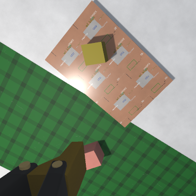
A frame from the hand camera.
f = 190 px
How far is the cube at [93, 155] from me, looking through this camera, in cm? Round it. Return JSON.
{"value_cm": 40}
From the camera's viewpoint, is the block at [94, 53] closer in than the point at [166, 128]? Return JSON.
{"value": true}
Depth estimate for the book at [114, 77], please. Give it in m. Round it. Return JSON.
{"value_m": 0.37}
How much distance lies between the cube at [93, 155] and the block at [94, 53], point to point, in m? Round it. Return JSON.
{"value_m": 0.21}
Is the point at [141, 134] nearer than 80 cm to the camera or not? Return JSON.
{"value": true}
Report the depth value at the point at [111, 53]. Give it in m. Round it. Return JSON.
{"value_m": 0.36}
